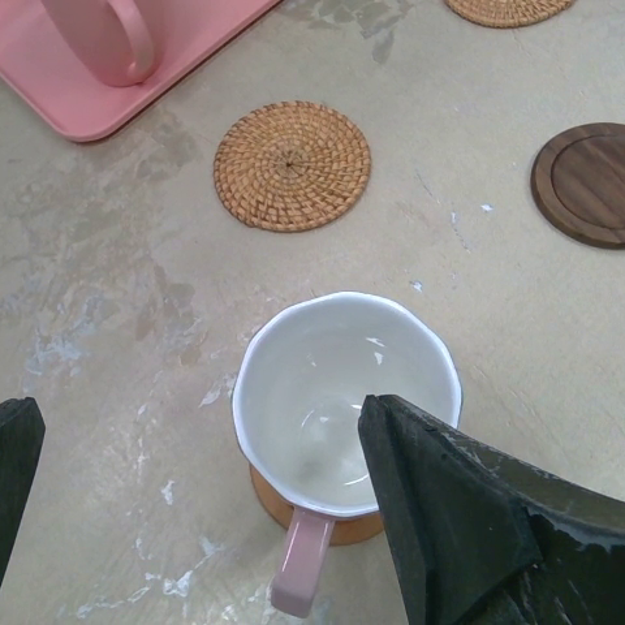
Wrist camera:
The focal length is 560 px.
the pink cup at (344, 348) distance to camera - 23.1 cm
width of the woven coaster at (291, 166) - 10.7 cm
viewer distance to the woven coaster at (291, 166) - 38.3 cm
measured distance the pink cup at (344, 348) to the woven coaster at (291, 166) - 19.2 cm
